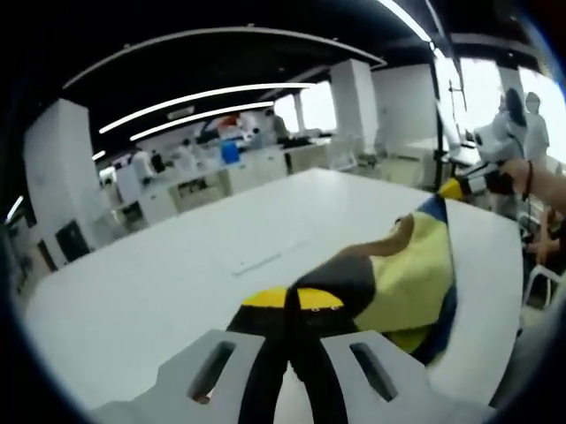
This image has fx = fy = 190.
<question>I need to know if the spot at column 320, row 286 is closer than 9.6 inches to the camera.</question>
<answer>Yes.</answer>
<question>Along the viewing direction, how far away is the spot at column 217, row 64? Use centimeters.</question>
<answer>280.5 centimeters.</answer>
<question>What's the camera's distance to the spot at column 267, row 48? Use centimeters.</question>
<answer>267.3 centimeters.</answer>
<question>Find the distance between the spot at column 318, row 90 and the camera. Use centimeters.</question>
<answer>476.6 centimeters.</answer>
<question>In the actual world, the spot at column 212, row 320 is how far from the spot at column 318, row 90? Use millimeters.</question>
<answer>5887 millimeters.</answer>
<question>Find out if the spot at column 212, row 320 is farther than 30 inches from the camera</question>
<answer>No.</answer>
